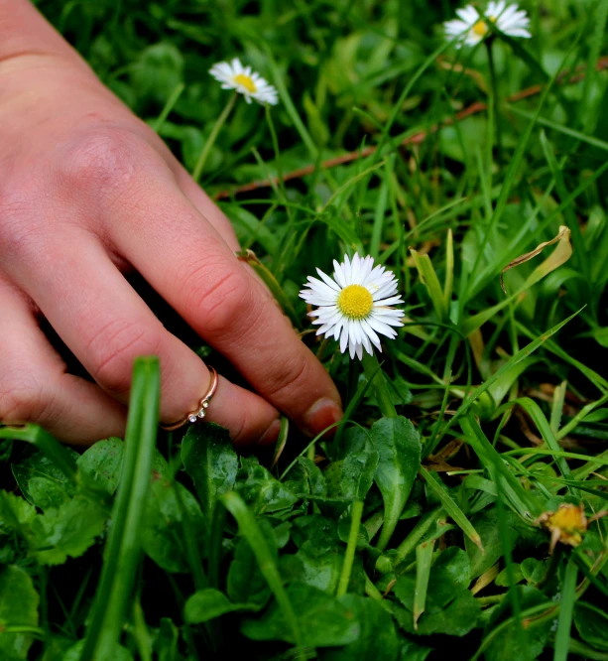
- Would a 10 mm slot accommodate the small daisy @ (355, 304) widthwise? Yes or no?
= no
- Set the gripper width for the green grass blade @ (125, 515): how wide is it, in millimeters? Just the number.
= 5
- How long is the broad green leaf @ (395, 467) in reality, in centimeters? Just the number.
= 3.3
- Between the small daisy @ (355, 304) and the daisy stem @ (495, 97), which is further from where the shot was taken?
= daisy stem
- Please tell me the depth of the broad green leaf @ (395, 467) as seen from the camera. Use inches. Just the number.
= 9.4
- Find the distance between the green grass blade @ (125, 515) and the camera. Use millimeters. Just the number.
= 188
